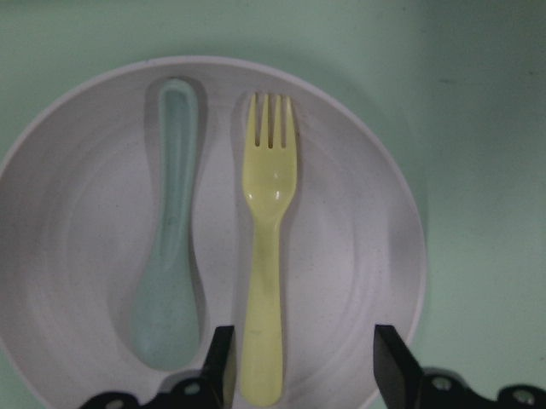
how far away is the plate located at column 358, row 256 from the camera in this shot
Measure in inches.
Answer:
It's roughly 7.9 in from the lens.
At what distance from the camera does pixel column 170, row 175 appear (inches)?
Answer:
Its depth is about 7.2 in.
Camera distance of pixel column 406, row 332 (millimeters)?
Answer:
That's 187 mm.
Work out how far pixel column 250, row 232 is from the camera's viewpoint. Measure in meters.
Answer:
About 0.195 m.
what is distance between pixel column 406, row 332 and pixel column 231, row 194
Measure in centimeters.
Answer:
Close to 10.6 cm.
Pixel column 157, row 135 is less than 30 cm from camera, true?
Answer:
Yes
